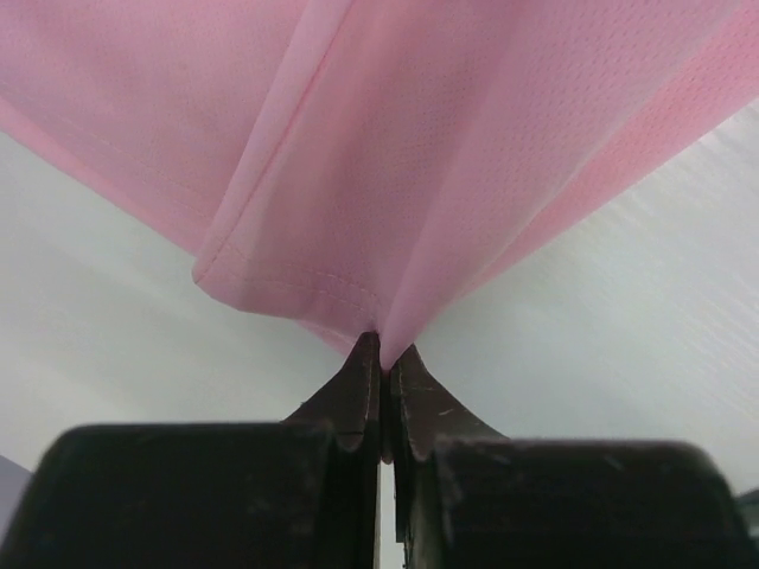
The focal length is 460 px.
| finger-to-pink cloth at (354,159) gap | 5.9 centimeters |
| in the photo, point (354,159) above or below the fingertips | above |
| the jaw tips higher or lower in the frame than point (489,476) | higher |
